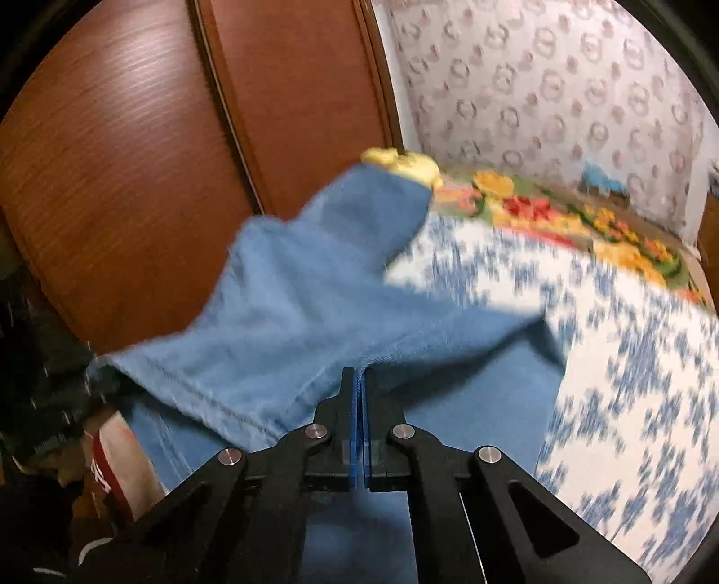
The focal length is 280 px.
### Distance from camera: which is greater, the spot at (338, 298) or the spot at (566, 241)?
spot at (566, 241)

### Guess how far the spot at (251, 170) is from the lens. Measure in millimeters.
673

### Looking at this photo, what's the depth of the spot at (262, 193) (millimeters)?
731

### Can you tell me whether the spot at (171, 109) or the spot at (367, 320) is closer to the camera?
spot at (367, 320)

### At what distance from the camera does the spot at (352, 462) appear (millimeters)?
70

